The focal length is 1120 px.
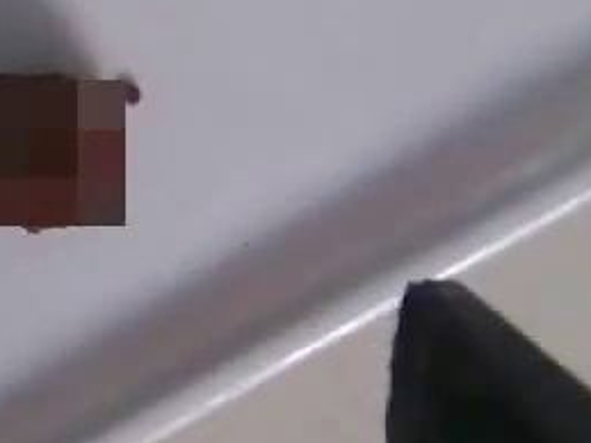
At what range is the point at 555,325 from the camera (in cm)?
21.7

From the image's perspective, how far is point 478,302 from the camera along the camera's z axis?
0.117 meters

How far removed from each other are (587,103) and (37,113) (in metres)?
0.094

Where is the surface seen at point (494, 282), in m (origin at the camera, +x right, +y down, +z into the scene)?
(0.035, 0.010, 0.214)

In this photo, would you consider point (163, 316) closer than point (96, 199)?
No

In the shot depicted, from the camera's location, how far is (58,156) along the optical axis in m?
0.184

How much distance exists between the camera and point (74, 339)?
8.50 inches

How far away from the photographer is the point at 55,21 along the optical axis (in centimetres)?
19.8

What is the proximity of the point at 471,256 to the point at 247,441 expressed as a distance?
5.5cm

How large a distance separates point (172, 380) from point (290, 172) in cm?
4.6

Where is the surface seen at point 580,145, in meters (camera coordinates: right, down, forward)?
(0.048, -0.014, 0.203)

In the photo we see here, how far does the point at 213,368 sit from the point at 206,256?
2.1cm

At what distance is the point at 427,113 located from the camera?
0.202 meters

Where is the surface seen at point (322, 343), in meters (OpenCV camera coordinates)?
(0.005, 0.022, 0.217)

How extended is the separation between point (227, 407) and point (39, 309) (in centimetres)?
4.0

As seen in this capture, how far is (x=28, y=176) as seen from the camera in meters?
0.182

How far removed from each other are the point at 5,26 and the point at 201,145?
0.138ft

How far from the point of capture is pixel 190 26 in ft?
0.649

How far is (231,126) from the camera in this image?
0.667 ft
